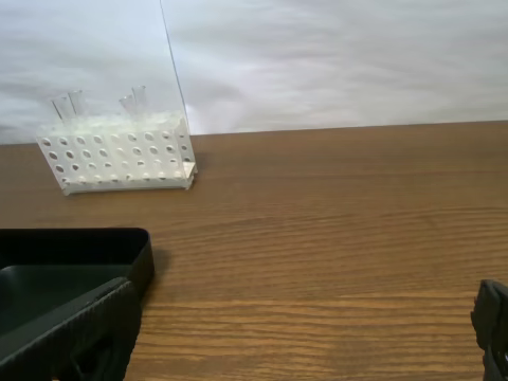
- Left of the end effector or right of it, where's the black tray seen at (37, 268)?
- Left.
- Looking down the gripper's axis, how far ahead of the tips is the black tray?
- ~7.7 inches.
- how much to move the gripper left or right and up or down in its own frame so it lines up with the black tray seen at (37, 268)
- 11.0 inches left / 6.3 inches down.
